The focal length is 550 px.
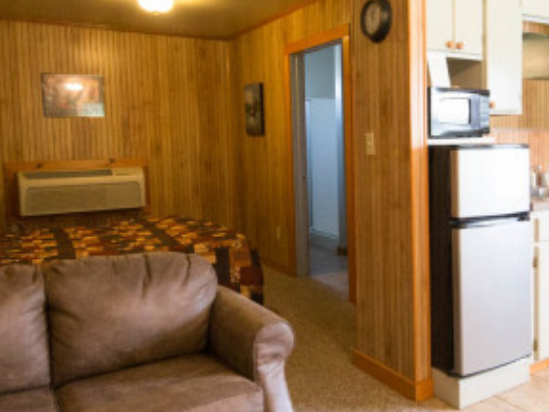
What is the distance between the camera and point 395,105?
2.79m

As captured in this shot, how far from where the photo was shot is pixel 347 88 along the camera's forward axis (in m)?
4.56

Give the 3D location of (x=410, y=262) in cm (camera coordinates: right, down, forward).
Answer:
(74, 29, 277)

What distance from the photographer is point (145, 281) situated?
8.16 feet

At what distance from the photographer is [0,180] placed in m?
5.80

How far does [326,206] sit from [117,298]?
4779 millimetres

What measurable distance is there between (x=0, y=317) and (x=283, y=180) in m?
3.61

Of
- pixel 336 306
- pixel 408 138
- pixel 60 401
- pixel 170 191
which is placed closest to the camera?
pixel 60 401

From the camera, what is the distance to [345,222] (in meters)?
6.05

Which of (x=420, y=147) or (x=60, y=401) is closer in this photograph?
(x=60, y=401)

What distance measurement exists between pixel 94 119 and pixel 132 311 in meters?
4.04

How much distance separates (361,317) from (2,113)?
419 cm

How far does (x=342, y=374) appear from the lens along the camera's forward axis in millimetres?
3246

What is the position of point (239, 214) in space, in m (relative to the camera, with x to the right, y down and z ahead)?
(-0.31, 0.08, 6.74)

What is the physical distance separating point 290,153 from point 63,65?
7.91 feet

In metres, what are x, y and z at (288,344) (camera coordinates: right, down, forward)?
(0.09, 0.53, 2.18)

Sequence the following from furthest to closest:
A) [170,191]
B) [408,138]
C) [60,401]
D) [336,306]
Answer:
[170,191], [336,306], [408,138], [60,401]

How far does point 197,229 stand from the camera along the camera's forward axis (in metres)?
4.42

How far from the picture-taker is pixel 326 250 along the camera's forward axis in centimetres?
674

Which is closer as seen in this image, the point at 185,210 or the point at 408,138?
the point at 408,138

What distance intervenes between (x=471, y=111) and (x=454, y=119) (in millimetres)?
126

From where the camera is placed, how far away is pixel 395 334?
2967 mm
